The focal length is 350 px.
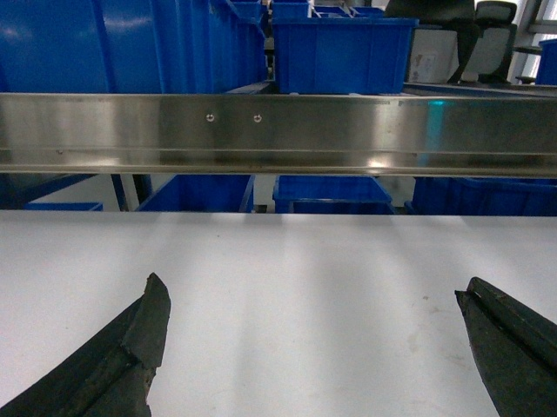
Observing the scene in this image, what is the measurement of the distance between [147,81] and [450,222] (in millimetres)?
456

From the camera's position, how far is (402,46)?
0.842 m

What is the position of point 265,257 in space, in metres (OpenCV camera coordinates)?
(-0.029, 0.051, 0.443)

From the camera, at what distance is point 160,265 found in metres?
0.426

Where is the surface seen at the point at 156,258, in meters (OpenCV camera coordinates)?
(-0.165, 0.052, 0.437)

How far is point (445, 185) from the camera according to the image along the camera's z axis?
876 millimetres

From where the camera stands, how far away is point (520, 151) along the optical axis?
454mm

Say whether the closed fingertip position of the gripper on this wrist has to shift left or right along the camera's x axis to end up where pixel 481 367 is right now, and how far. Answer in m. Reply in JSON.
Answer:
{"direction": "right", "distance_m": 0.041}

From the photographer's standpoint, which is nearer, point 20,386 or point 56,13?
point 20,386

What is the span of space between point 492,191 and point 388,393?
648mm

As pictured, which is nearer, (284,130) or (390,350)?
(390,350)

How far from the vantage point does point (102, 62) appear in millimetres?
401

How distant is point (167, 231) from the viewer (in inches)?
19.16

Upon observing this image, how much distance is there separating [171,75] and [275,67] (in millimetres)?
491

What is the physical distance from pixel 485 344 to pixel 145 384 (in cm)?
8.8

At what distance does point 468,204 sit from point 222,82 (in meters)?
0.600

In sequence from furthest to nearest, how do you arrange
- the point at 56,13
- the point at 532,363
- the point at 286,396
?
the point at 56,13
the point at 286,396
the point at 532,363

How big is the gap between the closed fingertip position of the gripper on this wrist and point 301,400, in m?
0.223

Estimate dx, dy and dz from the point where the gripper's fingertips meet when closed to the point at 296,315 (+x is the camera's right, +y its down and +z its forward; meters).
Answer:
(-0.001, 0.079, 0.262)

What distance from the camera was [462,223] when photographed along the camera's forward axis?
1.720 feet

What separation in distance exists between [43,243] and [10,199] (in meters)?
0.347

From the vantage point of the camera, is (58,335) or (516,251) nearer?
(58,335)

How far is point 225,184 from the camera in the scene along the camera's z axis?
1.413 m

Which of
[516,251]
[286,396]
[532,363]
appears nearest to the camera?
[532,363]

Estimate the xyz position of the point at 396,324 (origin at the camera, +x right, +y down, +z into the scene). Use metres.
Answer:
(0.109, 0.109, 0.356)

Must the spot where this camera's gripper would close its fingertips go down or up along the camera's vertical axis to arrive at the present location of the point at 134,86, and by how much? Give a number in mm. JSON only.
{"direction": "up", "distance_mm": 179}

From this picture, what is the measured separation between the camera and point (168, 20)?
1.269 ft
